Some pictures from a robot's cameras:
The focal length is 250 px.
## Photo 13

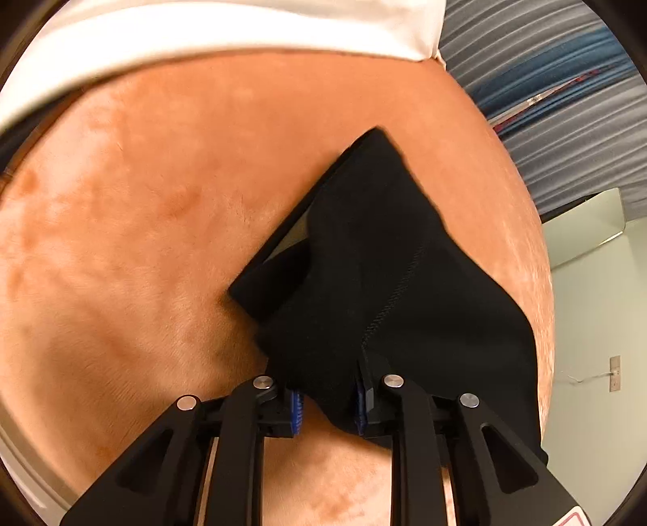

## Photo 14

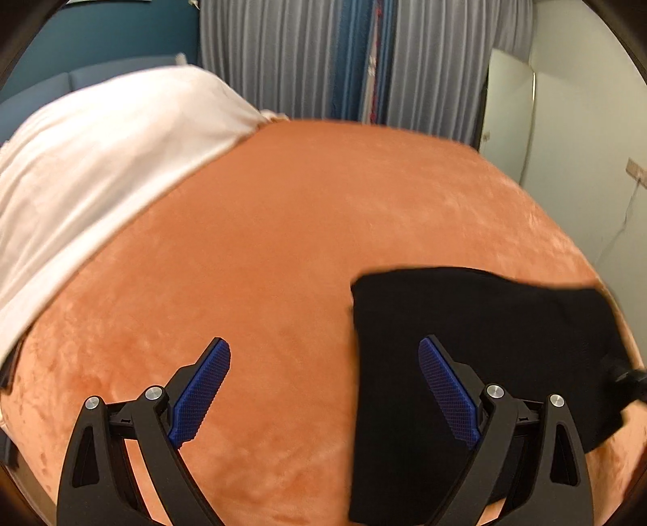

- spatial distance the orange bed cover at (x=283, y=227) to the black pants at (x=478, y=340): 307 mm
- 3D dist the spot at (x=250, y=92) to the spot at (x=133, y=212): 1774 mm
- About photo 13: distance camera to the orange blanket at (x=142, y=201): 101 mm
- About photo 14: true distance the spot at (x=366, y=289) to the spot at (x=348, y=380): 110 mm
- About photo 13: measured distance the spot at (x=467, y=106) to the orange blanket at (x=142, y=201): 1162 mm
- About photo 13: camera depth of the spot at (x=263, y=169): 149 mm
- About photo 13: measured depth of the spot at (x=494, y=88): 1095 mm
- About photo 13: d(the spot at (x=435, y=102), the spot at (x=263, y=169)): 557 mm
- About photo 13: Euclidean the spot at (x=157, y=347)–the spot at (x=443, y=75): 1283 mm
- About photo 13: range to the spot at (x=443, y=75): 770 mm
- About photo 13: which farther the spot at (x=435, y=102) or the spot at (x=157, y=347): the spot at (x=435, y=102)
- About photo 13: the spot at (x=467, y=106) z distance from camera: 761 mm
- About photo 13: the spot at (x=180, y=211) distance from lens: 113 mm
